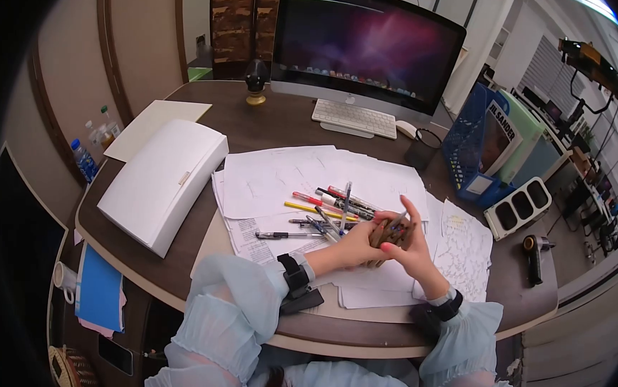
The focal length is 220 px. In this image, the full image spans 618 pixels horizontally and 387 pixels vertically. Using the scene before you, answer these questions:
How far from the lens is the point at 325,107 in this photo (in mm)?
690

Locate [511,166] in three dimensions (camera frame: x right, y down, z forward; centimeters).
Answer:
(55.5, -7.8, 40.8)

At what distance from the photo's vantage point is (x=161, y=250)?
34.7 centimetres

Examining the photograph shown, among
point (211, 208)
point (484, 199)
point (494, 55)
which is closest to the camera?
point (211, 208)

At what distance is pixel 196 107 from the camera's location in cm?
62.2

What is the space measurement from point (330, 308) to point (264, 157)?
15.13 inches

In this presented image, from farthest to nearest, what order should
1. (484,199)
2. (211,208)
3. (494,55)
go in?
(494,55) → (484,199) → (211,208)

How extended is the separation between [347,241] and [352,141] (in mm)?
369

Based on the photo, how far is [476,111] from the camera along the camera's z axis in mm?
476

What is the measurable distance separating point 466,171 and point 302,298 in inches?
22.06

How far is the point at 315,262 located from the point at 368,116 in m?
0.548

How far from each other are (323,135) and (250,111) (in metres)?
0.273

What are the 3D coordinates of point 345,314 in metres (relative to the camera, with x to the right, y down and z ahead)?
(0.060, 0.215, 0.344)

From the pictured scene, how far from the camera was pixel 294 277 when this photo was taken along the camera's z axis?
0.318m

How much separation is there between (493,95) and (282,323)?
2.775ft

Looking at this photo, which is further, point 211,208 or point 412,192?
point 412,192

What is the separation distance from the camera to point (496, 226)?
46.0 cm

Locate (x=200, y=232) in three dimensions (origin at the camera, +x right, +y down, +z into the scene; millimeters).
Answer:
(-226, 79, 408)

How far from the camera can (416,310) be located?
1.054 feet

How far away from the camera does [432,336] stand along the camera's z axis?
29.5cm

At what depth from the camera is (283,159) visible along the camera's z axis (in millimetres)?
541

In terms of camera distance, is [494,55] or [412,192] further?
[494,55]
